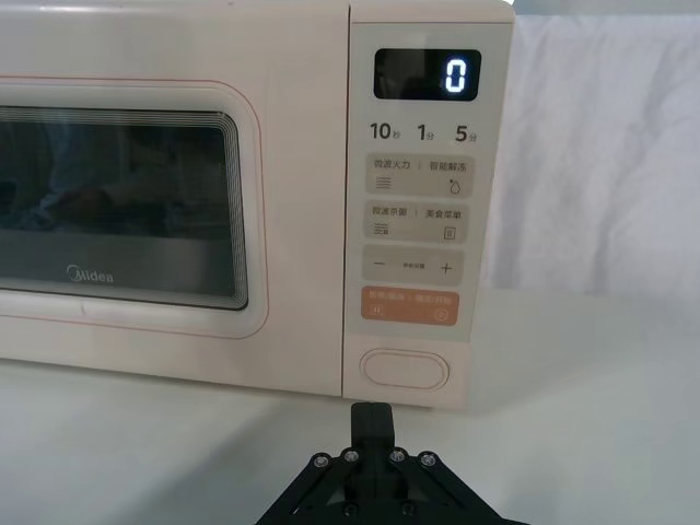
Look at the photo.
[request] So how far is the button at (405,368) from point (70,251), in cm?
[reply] 24.1 centimeters.
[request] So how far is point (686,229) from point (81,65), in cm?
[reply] 64.2 centimeters.
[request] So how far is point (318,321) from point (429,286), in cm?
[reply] 7.4 centimeters.
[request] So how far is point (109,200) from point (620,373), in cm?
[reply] 41.3 centimeters.
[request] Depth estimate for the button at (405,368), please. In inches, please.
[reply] 11.1 inches.
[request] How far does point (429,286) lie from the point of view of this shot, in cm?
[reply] 25.8 centimeters.
